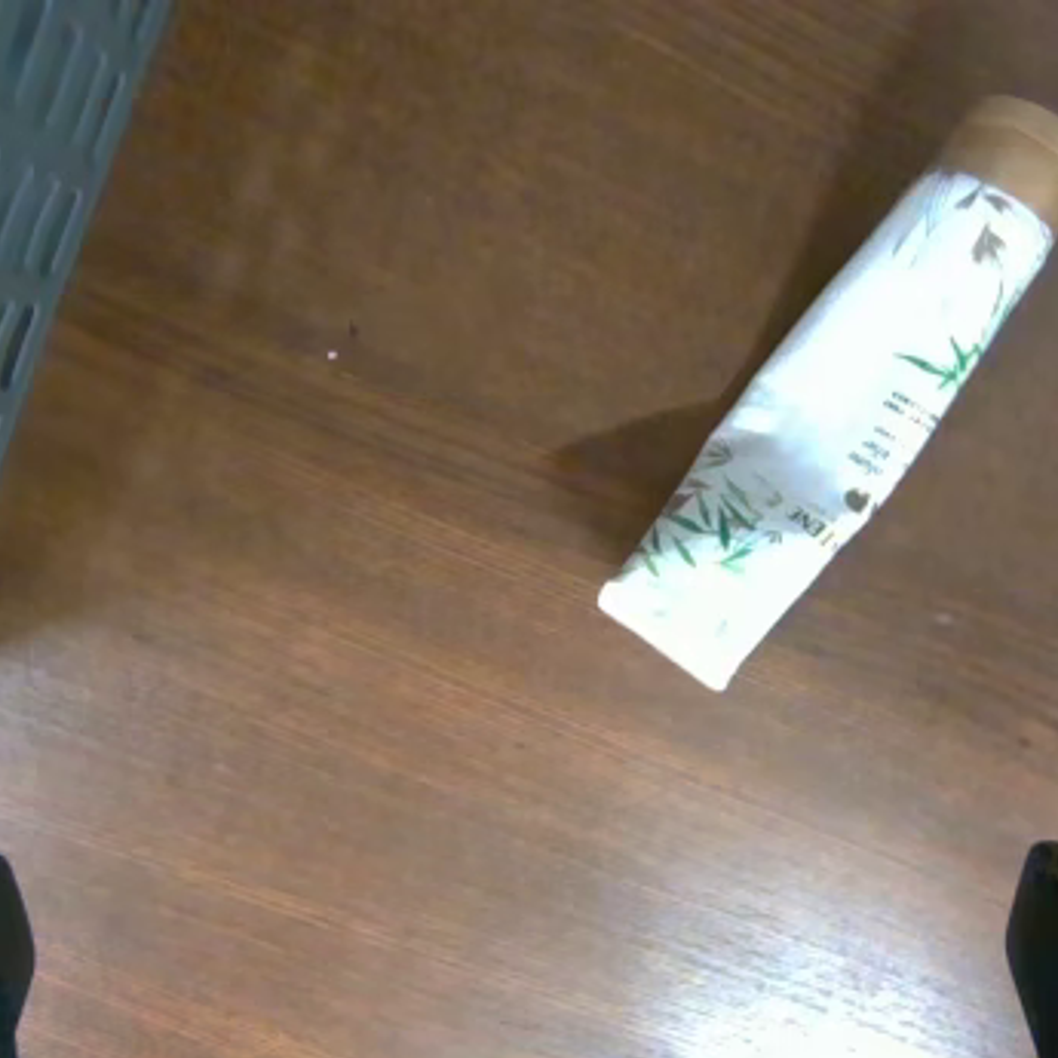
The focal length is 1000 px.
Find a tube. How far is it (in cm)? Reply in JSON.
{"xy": [814, 446], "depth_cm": 33.6}
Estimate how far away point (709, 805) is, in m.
0.38
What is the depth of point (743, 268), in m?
0.35
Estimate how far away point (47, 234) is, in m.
0.30
